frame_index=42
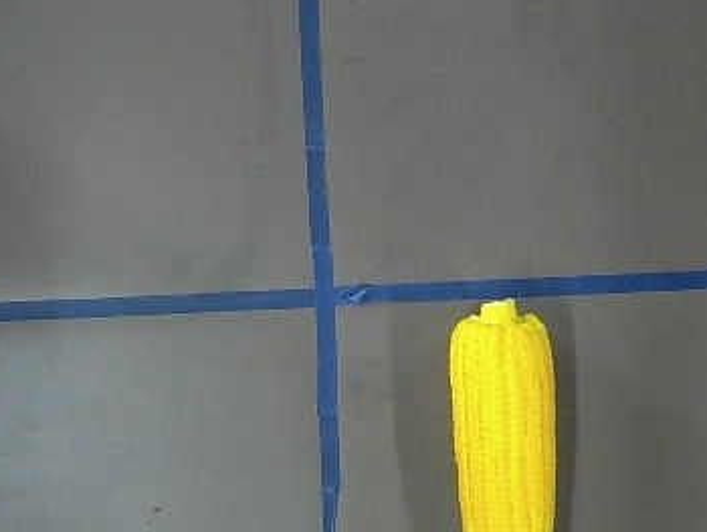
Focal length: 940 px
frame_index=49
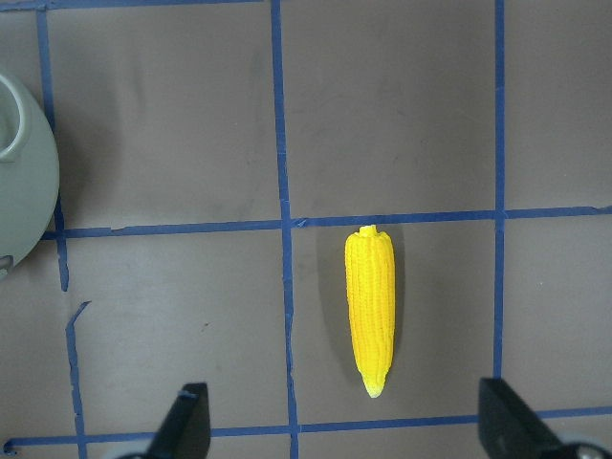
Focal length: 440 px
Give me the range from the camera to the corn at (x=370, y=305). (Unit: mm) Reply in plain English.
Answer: 454 millimeters, roughly.
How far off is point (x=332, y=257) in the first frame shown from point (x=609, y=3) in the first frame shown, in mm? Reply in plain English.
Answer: About 189 millimeters.
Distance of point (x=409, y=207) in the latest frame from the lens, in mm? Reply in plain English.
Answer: It's about 485 millimeters away.
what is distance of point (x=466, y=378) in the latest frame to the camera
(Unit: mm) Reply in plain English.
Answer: Somewhere near 510 millimeters.
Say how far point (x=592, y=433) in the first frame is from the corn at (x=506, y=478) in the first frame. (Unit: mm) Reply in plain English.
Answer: Around 69 millimeters, point to point.
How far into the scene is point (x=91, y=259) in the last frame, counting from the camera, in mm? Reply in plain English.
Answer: About 482 millimeters from the camera.
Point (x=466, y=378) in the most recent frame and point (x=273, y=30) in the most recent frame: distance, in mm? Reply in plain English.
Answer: About 439 millimeters.
